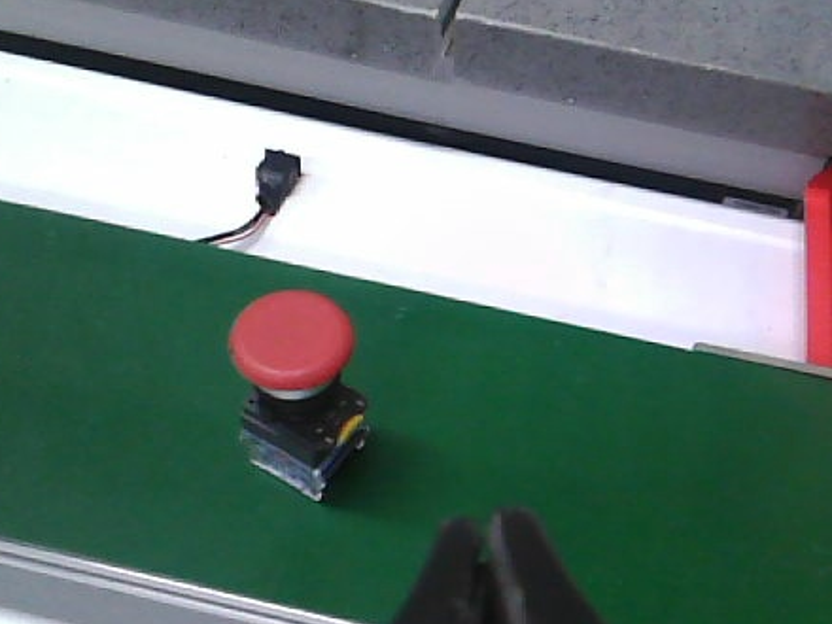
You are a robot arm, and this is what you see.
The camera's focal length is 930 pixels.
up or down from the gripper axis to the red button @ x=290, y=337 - down
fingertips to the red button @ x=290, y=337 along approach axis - 17.4 centimeters
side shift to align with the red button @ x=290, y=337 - left by 6.4 centimeters
